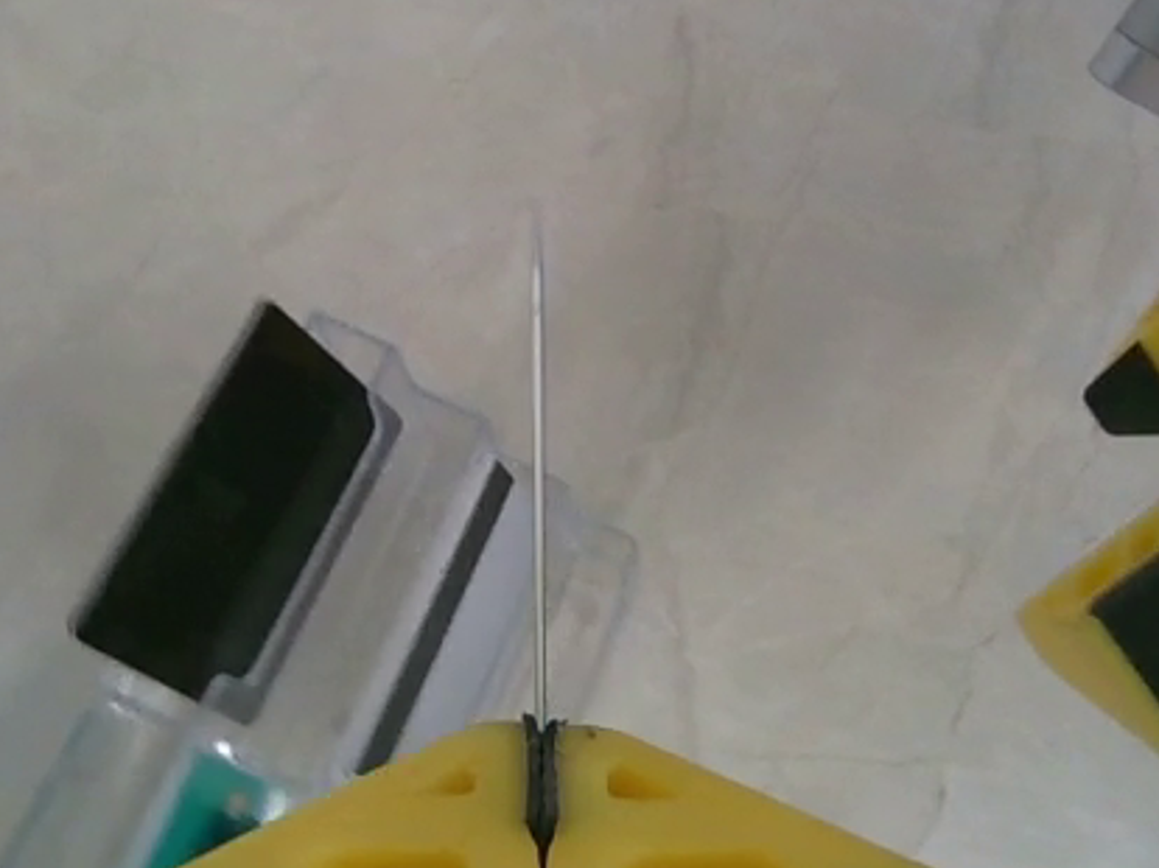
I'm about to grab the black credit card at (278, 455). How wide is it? I'd estimate 3.8 cm.
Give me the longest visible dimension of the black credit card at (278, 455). That's around 8.1 cm.
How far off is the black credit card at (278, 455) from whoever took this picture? It's roughly 25.4 cm from the lens.
